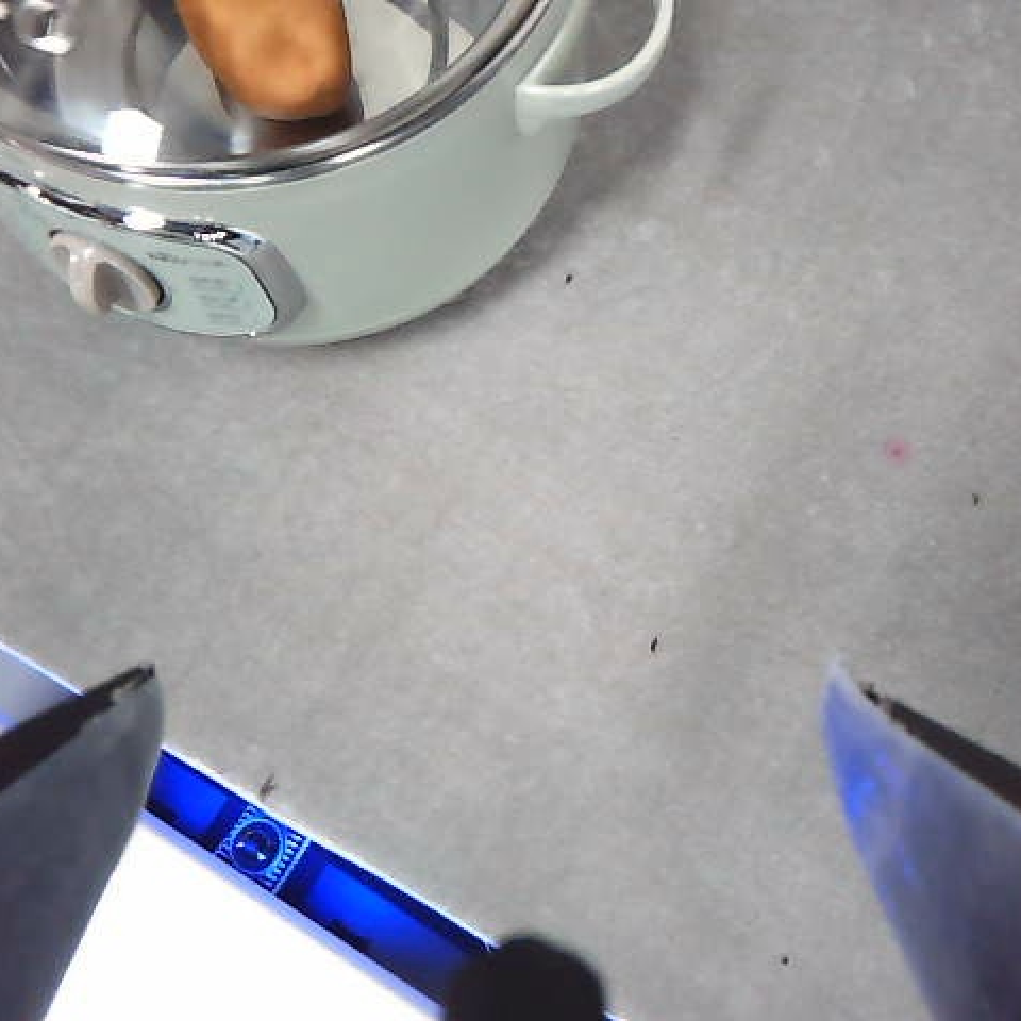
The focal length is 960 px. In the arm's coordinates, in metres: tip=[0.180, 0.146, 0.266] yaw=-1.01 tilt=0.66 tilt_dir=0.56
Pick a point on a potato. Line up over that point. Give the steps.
Potato: at (266, 54)
Going straight down, the gripper lands at: (504, 758)
Gap right in the image ≈ -0.085 m
Gap up in the image ≈ 0.233 m
Image right, in the arm's axes = (cos(yaw), sin(yaw)) = (cos(-1.01), sin(-1.01)) = (0.532, -0.847)
Image up, in the arm's axes = (-sin(yaw), cos(yaw)) = (0.847, 0.532)
Move = gap right × image right + gap up × image up = -0.085 × (0.532, -0.847) + 0.233 × (0.847, 0.532) = (0.152, 0.196) m
Goal = tip + move = (0.180, 0.146) + (0.152, 0.196) = (0.332, 0.342) m
Length of the move = √(0.152² + 0.196²) = 0.248 m
Lined up already (within 0.02 m)? 0.248 ≥ 0.02, so no
